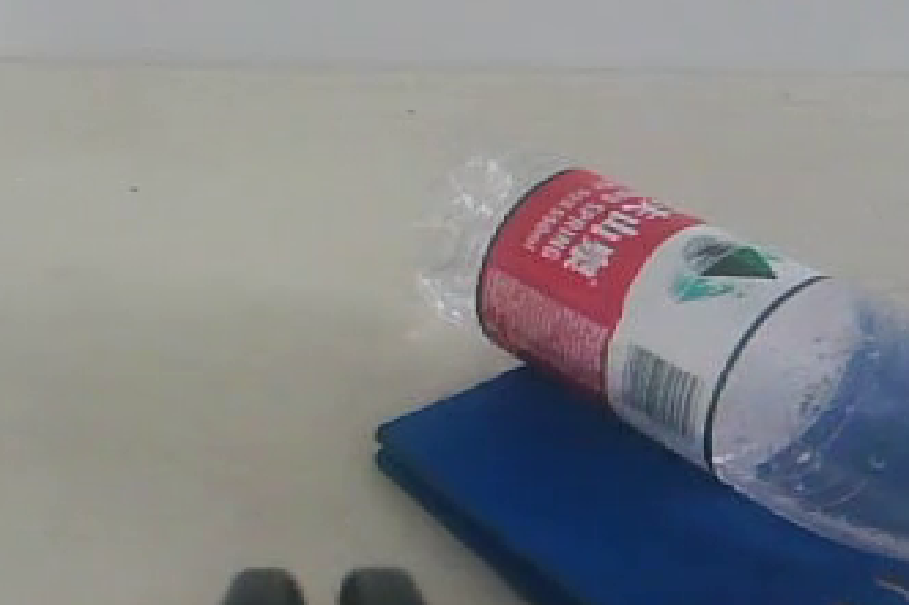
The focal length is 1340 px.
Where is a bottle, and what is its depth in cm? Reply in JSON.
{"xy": [762, 368], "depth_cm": 30.0}
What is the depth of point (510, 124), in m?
0.650
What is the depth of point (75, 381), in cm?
45.9
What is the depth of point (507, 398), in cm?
41.4
